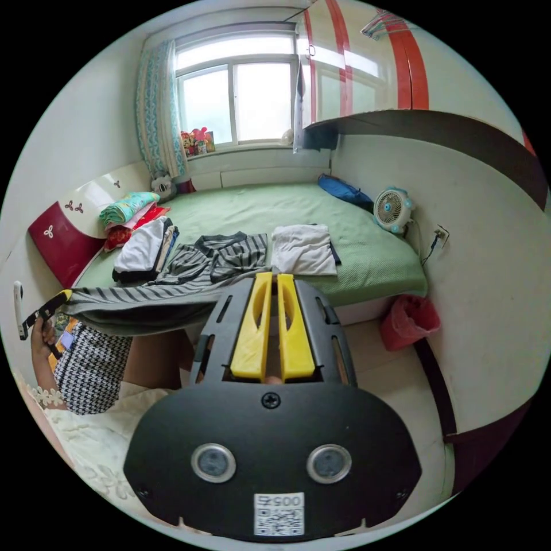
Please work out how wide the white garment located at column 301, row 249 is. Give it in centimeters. 25.9
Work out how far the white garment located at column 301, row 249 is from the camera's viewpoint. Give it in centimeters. 65.9
